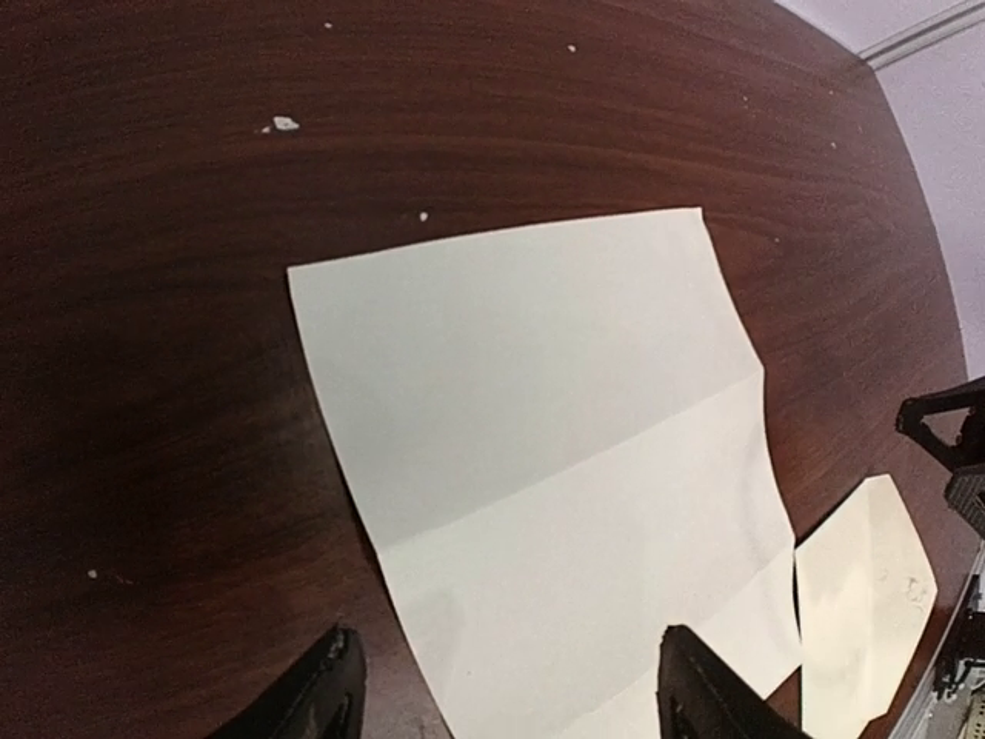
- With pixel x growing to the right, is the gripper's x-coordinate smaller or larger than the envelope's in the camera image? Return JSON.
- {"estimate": "smaller"}
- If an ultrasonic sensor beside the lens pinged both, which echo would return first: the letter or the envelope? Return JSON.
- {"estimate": "the letter"}
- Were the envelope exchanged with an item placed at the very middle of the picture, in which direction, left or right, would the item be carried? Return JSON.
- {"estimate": "right"}
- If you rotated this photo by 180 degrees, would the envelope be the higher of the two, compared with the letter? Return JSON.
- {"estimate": "yes"}
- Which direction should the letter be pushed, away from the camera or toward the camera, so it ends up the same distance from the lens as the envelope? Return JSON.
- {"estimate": "away from the camera"}
